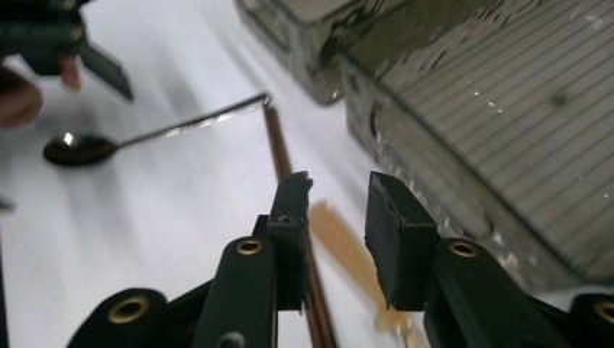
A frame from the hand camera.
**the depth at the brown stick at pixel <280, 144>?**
235 millimeters.

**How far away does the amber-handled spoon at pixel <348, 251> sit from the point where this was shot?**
181 millimeters.

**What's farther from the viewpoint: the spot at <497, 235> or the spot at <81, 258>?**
The spot at <81, 258>.

